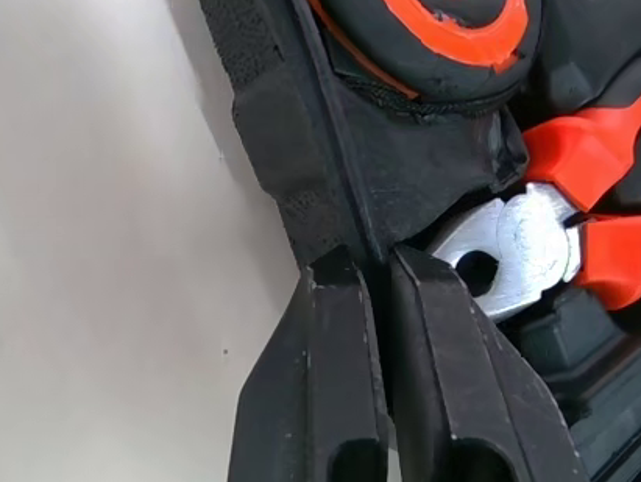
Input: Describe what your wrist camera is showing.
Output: A black molded tool case sits on a plain, pale surface. It holds a pair of pliers with orange-red handles and a round black item with orange trim. Dark gripper fingers reach in from the bottom of the view to the edge of the case.
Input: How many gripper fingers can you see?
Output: Two fingers
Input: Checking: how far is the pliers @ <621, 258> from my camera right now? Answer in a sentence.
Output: The image puts the pliers @ <621, 258> at a depth of 12.3 cm.
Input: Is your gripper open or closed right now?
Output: It is nearly closed, with the fingertips close together at the edge of the black case.
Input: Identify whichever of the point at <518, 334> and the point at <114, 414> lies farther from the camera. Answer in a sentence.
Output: When the point at <518, 334> and the point at <114, 414> are compared by camera distance, the farther is the point at <518, 334>.
